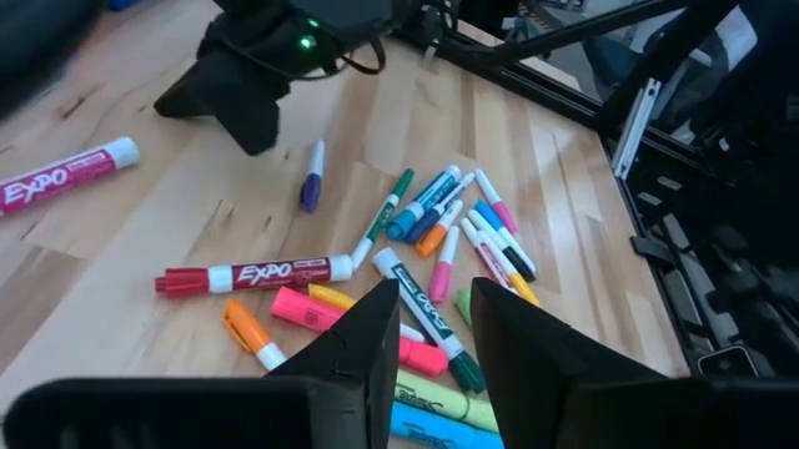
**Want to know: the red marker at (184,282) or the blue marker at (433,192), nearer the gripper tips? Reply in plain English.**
If you compare the red marker at (184,282) and the blue marker at (433,192), the one nearest the gripper jaws is the red marker.

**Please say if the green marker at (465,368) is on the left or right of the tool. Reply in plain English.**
To reach the green marker at (465,368), the hand has to go right.

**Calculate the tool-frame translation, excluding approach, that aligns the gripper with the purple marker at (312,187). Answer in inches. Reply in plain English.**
Aligning the claw with the purple marker at (312,187) in the gripper's own frame takes 3.3 inches left and 1.0 inches down.

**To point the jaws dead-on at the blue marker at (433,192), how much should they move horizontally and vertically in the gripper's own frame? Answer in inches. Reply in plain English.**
The sideways and vertical offset from the gripper's axis to the blue marker at (433,192) is 0.7 inches right and 1.7 inches down.

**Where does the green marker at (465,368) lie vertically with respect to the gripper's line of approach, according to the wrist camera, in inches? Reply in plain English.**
The TCP, moving up or down in the tool frame to center on the green marker at (465,368), needs to go 5.2 inches down.

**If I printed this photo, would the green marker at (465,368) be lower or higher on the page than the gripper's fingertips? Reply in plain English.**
In the photo, the green marker at (465,368) appears lower than the gripper's fingertips.

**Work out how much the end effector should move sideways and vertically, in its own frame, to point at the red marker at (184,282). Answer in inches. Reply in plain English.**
The sideways and vertical offset from the gripper's axis to the red marker at (184,282) is 5.5 inches left and 2.2 inches down.

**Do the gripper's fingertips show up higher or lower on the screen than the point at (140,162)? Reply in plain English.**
In the picture, the gripper's fingertips appear lower than the point at (140,162).

